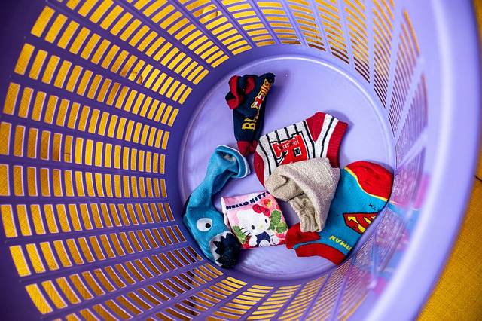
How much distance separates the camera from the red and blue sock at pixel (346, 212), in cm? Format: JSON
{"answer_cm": 67.6}

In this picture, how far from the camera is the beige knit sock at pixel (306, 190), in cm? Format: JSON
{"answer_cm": 65.3}

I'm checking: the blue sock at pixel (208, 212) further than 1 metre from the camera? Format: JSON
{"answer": false}

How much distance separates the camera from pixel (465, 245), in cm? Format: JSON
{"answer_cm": 61.0}

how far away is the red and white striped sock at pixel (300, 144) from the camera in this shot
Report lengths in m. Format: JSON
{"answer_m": 0.710}

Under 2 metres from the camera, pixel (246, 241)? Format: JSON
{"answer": true}

